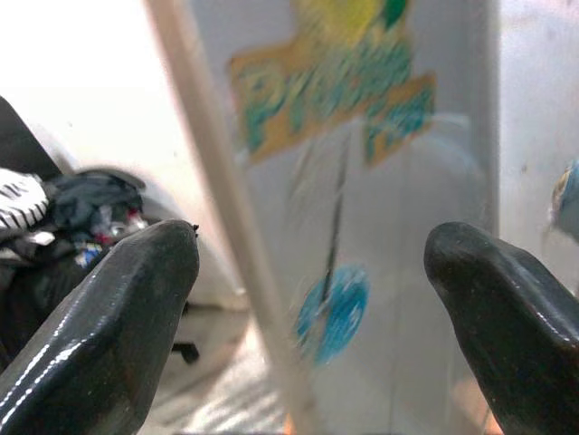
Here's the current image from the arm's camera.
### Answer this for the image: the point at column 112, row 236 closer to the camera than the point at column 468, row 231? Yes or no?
no

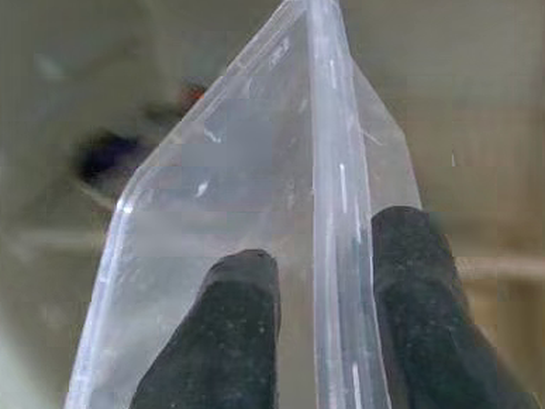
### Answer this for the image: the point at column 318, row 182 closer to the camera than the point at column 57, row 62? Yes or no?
yes

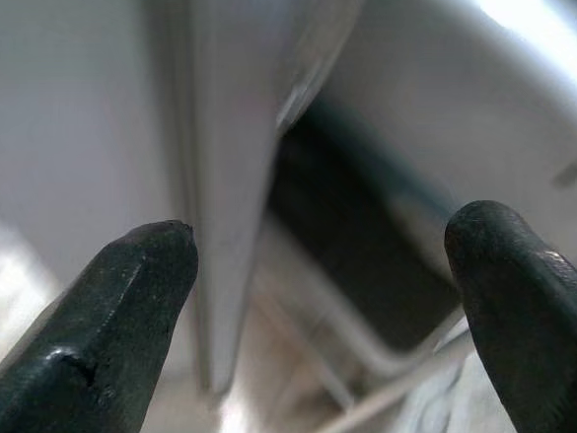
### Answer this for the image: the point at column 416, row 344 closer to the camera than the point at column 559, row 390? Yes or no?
no

